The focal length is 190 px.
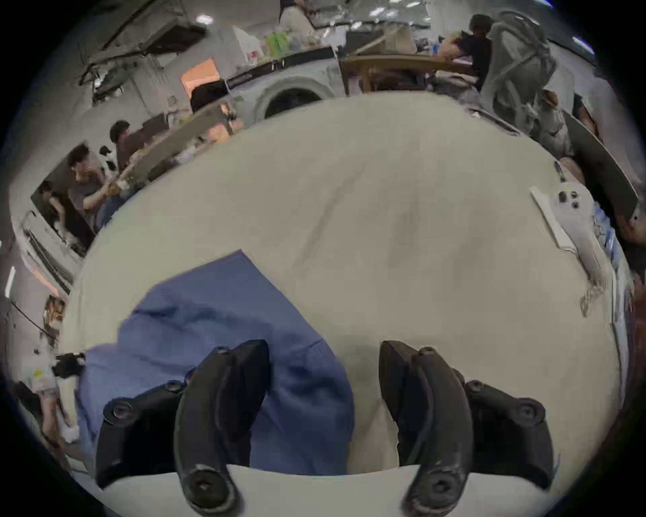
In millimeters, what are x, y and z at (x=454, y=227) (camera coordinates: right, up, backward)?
(104, 25, -127)

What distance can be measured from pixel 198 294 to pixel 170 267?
0.307 feet

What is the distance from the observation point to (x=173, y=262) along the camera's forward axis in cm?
19.1

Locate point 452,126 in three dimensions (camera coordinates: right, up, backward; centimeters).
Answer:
(23.0, 23.5, -23.3)

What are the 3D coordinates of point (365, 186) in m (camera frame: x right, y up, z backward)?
(0.042, 0.070, -0.176)

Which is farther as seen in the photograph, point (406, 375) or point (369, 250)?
point (369, 250)

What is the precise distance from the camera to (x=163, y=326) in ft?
0.434

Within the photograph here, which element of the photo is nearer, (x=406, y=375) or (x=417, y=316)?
(x=406, y=375)

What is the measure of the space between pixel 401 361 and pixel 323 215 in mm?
130

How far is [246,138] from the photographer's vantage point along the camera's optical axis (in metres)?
0.438

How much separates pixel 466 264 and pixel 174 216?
0.407 m

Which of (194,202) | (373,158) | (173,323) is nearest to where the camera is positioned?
(173,323)

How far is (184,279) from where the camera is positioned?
0.155 metres

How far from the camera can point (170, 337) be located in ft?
0.414

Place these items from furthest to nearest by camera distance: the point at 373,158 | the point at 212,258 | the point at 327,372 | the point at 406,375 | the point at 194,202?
the point at 194,202
the point at 373,158
the point at 212,258
the point at 327,372
the point at 406,375

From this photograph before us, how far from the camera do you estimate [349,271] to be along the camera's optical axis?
0.129 m

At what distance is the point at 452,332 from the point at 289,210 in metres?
0.168

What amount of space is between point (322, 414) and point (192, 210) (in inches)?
12.48

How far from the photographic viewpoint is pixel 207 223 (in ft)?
0.701

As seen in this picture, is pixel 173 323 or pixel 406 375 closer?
pixel 406 375

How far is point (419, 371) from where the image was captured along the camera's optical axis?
6.1cm

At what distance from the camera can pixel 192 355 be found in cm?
11.4
